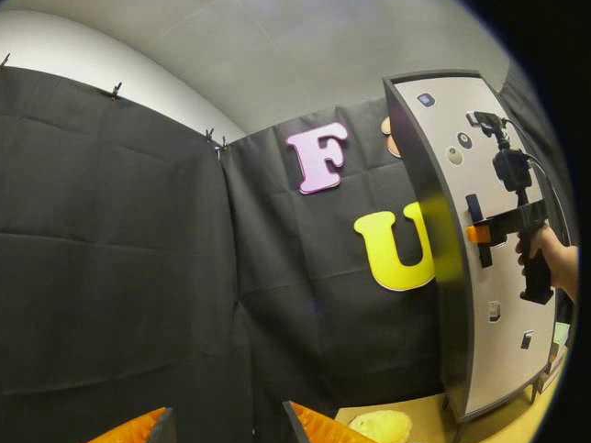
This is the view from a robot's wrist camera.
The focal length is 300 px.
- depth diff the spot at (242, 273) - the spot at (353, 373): 0.24 m
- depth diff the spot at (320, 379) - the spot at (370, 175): -0.18 m
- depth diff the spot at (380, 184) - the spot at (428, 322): 0.24 m
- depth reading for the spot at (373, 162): 1.19 m
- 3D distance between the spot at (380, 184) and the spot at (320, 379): 0.91 m
